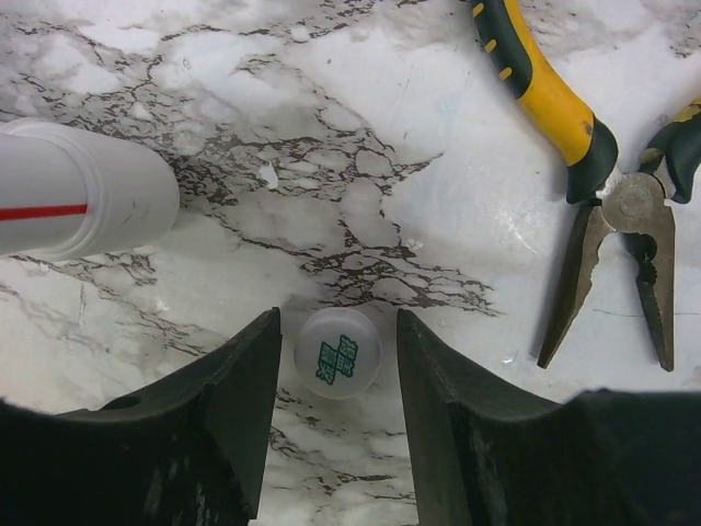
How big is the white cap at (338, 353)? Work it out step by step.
Actual size ≈ 3.0 cm
Edges: (338, 308), (338, 398)
Apparent size = 398 − 308 = 90 px
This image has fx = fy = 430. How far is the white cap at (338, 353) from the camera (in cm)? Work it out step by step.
Distance from the camera = focal length × actual size / apparent size = 430 × 3.0 / 90 = 14.3 cm
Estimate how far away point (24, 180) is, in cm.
8.0
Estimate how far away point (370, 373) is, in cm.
14.2
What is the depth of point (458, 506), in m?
0.068
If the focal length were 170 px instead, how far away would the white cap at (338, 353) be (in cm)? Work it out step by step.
Distance from the camera = focal length × actual size / apparent size = 170 × 3.0 / 90 = 5.7 cm
